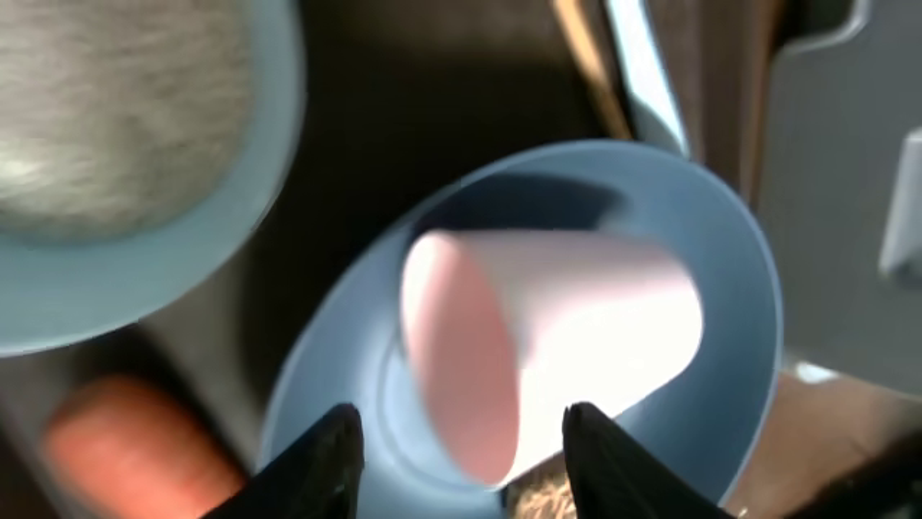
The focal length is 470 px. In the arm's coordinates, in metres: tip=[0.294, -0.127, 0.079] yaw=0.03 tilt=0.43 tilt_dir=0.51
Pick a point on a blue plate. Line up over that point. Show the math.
Blue plate: pixel (610, 186)
Where the gripper would land: (382, 308)
Offset right in the image ≈ 0.081 m
Offset up in the image ≈ 0.040 m
Image right, in the arm's axes = (cos(yaw), sin(yaw)) = (cos(0.03), sin(0.03)) = (1.000, 0.030)
Image up, in the arm's axes = (-sin(yaw), cos(yaw)) = (-0.030, 1.000)
Move = offset right · image right + offset up · image up = 0.081 · (1.000, 0.030) + 0.040 · (-0.030, 1.000) = (0.080, 0.042) m
Target = tip + move = (0.294, -0.127) + (0.080, 0.042) = (0.374, -0.085) m
Distance to move = √(0.080² + 0.042²) = 0.090 m
Lined up already (within 0.02 m)? 0.090 ≥ 0.02, so no
